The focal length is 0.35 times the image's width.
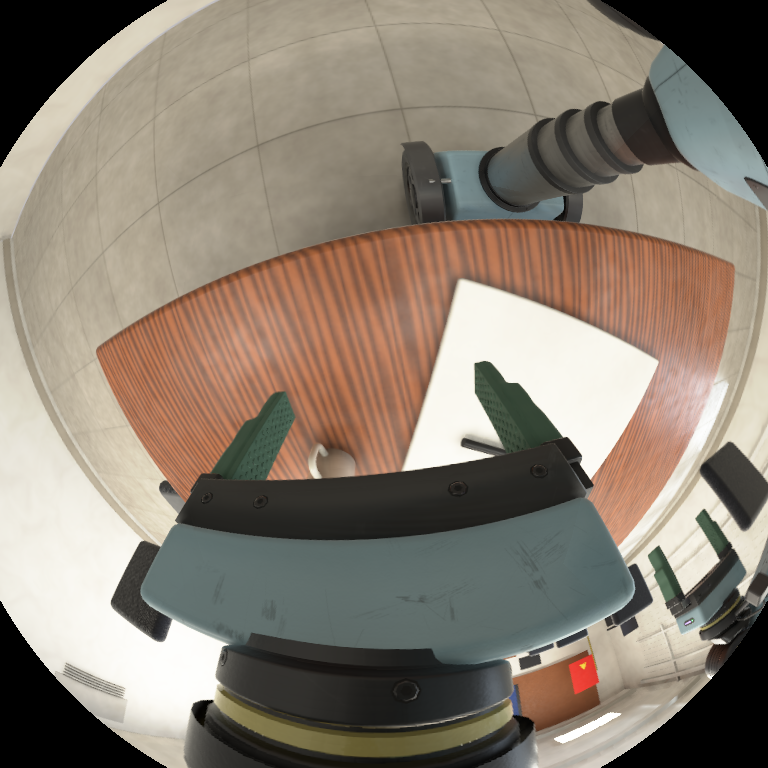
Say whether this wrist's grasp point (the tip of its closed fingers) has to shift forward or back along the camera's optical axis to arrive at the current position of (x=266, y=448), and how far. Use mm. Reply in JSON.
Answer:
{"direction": "back", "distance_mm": 34}

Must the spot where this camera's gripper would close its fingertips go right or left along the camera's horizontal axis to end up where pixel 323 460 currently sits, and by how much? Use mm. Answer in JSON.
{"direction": "left", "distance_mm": 93}

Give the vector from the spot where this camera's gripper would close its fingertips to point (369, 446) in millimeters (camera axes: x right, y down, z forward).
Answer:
(-21, 98, 275)

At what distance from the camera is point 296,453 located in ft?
1.44

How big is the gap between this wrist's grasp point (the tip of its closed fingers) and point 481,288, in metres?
0.22

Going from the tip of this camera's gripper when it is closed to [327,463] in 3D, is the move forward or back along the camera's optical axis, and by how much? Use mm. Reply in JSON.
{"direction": "forward", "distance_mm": 240}

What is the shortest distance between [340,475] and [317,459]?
0.05 metres

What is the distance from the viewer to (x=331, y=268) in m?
0.30

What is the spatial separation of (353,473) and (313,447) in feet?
0.28

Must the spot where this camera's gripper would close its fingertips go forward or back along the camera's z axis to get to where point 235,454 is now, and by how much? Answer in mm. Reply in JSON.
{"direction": "back", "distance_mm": 52}

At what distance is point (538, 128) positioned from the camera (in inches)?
10.03

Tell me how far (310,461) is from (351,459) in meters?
0.09

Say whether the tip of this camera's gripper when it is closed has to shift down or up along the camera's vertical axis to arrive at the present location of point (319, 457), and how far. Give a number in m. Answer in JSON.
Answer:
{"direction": "down", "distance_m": 0.114}

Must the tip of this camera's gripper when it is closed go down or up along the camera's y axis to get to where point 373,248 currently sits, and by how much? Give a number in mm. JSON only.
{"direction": "up", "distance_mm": 165}

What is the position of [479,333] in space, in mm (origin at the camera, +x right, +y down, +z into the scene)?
(123, -65, 323)

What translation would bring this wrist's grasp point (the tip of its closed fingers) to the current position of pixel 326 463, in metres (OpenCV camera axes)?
(-0.086, 0.119, 0.240)

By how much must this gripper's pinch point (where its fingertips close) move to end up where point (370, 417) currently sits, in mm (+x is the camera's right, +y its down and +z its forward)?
(-18, 46, 247)

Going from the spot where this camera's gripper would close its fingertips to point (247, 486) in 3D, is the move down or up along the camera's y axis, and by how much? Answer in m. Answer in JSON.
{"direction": "down", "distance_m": 0.025}

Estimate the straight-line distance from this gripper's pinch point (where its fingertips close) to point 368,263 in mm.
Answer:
208

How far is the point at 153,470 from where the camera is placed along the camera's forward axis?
1.64 metres
